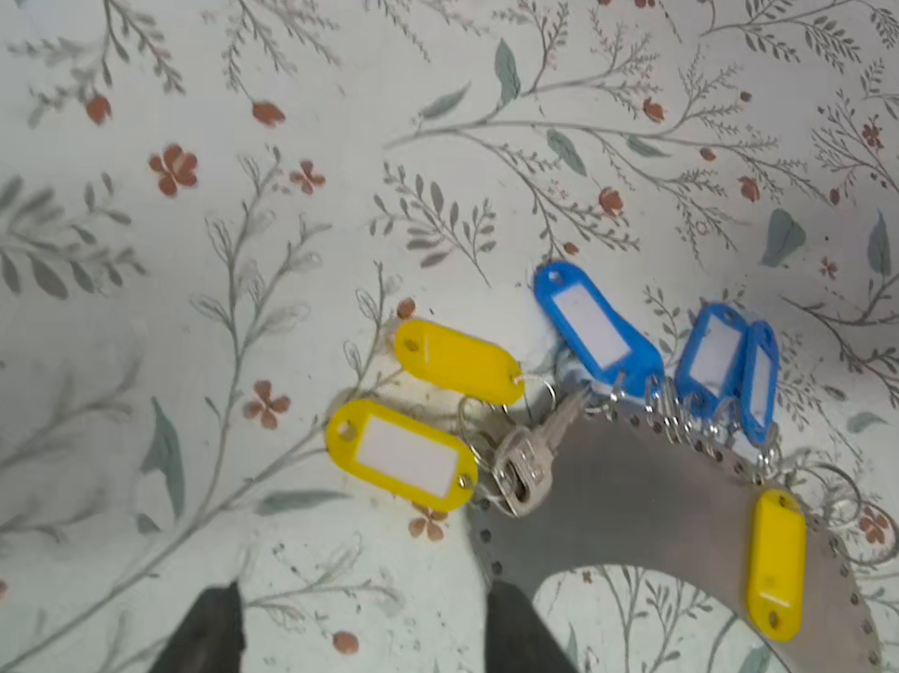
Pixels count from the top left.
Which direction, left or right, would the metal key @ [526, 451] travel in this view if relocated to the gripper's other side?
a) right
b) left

b

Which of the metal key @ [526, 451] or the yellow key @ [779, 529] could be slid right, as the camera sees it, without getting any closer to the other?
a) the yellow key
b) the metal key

a

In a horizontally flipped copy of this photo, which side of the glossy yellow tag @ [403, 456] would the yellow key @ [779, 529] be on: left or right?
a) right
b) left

b

